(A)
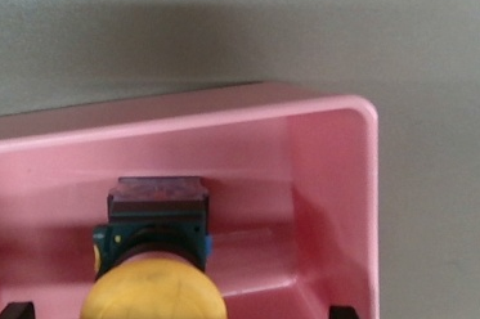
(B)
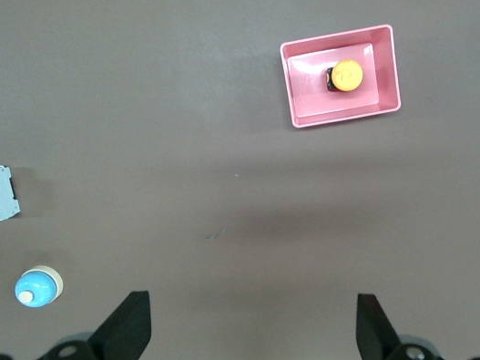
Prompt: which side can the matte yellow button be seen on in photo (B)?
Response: right

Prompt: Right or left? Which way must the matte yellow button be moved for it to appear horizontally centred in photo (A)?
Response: right

